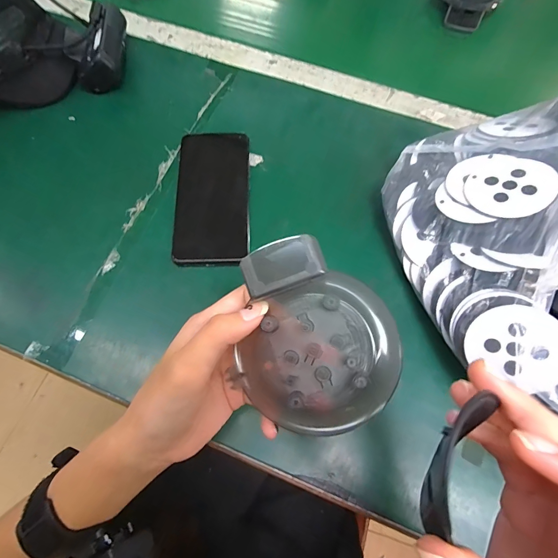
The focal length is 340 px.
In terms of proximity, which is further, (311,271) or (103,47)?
(103,47)

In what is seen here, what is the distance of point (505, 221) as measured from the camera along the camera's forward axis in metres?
0.27

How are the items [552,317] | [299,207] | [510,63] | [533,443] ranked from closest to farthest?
[533,443]
[552,317]
[299,207]
[510,63]

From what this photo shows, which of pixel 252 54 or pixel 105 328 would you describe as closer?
pixel 105 328

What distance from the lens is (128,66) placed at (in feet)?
1.38

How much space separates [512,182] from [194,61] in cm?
37.7

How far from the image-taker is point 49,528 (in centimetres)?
20.4

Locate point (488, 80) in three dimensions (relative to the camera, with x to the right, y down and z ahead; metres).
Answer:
(0.456, -0.431, 0.771)

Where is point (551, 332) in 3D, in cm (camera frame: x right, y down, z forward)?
(18.5, 3.7, 23.6)

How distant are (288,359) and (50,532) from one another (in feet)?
0.64

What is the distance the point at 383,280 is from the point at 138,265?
23.1 centimetres

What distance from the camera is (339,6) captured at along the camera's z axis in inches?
29.91

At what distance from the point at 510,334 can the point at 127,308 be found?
0.31 meters

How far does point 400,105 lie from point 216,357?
381 mm

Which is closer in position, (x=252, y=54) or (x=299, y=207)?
(x=299, y=207)

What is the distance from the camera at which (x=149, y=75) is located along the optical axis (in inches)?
16.37

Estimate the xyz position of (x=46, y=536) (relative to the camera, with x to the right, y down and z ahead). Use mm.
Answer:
(-150, 166, 204)

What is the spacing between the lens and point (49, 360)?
276 mm

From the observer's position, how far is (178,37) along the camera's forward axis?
1.431ft

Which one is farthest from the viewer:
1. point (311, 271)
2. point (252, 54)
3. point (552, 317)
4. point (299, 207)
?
point (252, 54)

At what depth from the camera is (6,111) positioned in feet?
1.22

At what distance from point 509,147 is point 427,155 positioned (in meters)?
0.07

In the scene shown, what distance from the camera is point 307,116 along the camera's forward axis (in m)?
0.40
